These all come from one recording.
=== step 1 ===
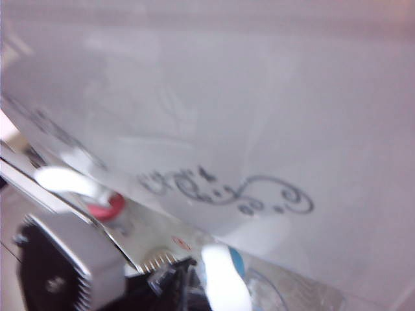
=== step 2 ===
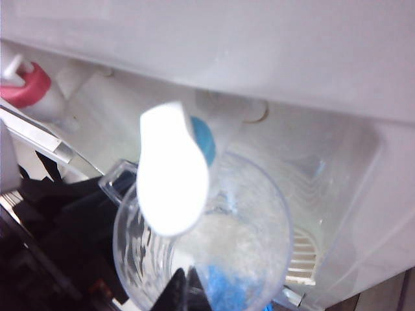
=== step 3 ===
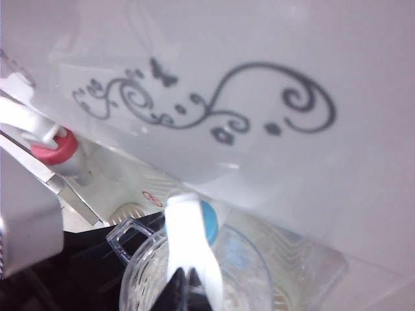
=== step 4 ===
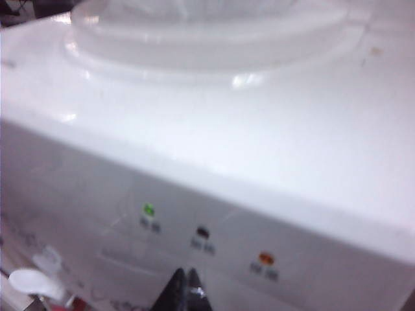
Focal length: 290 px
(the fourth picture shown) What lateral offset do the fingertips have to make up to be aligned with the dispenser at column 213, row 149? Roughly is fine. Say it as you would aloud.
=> right: nine millimetres
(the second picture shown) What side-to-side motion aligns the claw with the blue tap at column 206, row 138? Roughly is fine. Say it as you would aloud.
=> right: six millimetres
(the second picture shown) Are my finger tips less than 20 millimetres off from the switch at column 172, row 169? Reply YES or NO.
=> NO
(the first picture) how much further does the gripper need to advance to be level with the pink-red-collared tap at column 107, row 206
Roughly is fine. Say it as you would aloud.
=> ninety-nine millimetres
